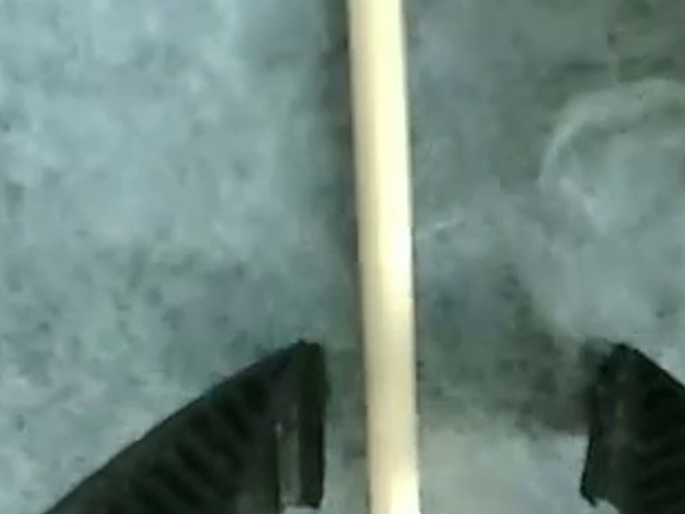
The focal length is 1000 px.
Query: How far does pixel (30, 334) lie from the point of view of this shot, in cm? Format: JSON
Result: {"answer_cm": 12}
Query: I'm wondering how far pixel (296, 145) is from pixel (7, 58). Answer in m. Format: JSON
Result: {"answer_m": 0.03}
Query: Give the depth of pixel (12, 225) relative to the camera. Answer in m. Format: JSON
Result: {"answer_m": 0.11}
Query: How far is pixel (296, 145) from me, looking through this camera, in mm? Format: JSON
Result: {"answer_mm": 115}
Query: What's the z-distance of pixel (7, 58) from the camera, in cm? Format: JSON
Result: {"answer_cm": 11}
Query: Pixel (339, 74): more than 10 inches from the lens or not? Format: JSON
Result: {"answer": false}
